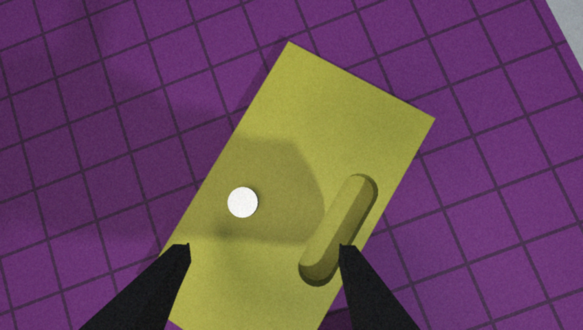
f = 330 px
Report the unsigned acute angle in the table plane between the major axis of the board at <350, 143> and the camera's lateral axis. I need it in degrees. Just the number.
60
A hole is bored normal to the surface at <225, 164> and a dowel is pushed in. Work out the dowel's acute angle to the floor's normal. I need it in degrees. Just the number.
0
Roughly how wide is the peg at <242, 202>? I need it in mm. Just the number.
15
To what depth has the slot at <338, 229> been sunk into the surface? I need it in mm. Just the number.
14
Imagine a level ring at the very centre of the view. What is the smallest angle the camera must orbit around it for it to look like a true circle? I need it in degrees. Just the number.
8
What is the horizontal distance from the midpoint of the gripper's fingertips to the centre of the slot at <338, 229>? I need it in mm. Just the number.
33
